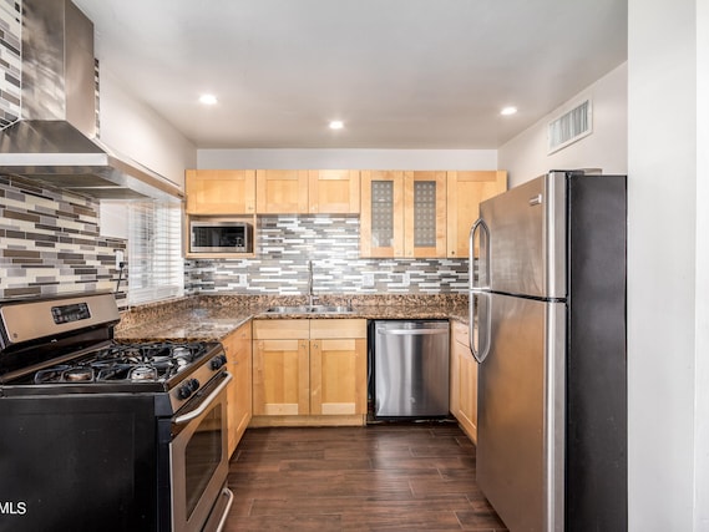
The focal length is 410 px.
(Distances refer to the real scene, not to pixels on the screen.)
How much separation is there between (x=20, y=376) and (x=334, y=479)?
1.75 meters

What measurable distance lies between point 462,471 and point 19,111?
2959 mm

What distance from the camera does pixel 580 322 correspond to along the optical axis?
165 cm

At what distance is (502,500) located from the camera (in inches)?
79.1

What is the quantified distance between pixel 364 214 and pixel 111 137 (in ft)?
6.62

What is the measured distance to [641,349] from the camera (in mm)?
1535

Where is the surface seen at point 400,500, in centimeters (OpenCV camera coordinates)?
(25, 129, 229)

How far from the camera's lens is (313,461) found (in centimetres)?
271

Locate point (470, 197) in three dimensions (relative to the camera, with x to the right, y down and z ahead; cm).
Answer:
(103, -61, 373)

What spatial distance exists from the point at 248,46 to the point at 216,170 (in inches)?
72.8

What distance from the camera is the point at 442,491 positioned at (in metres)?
2.38

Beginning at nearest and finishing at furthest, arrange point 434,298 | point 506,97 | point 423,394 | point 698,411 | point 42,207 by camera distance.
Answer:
1. point 698,411
2. point 42,207
3. point 506,97
4. point 423,394
5. point 434,298

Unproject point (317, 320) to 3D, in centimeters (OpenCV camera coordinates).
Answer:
(-30, 44, 327)

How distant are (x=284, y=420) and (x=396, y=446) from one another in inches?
36.2

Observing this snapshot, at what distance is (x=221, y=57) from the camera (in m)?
2.16

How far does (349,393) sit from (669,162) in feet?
8.40

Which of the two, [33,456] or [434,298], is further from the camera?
[434,298]

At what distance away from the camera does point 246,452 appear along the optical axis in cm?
282

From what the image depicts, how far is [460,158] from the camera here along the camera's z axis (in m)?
3.98

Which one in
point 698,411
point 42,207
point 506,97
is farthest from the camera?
point 506,97

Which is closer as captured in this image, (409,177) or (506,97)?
(506,97)

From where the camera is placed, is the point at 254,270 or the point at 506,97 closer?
the point at 506,97

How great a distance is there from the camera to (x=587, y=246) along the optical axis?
163cm
